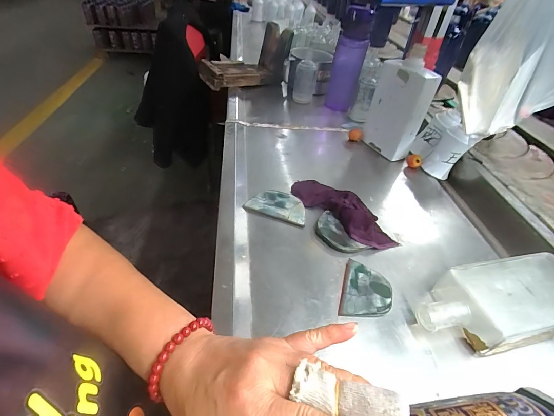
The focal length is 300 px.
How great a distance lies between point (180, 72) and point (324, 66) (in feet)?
2.207

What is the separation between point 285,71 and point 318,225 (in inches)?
23.09

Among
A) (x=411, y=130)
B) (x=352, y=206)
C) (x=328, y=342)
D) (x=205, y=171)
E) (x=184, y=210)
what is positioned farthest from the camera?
(x=205, y=171)

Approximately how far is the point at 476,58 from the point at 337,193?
0.851 ft

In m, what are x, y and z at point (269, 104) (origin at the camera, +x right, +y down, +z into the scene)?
(-0.022, -0.286, 0.831)

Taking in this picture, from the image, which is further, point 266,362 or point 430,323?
point 430,323

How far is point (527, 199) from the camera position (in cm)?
52.7

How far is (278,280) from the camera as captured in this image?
0.378 m

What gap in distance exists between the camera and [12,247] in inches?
8.40

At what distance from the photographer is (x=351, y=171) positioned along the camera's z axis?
0.677 m

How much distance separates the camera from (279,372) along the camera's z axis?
191 mm

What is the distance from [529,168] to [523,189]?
101mm

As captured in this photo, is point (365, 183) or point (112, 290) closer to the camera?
point (112, 290)

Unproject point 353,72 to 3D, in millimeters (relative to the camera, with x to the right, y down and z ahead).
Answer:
(198, -349, 776)

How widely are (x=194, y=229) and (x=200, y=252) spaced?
14.6 cm

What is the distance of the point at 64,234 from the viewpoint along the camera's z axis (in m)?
0.278

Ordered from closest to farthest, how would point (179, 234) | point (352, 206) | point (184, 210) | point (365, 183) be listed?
point (352, 206)
point (365, 183)
point (179, 234)
point (184, 210)

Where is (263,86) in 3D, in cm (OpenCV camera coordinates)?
(-3.8, -35.5, 87.6)

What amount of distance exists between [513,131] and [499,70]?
1.408 ft

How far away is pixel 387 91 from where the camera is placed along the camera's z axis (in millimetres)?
604

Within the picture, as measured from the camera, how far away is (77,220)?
0.300m

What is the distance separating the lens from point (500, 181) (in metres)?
0.571
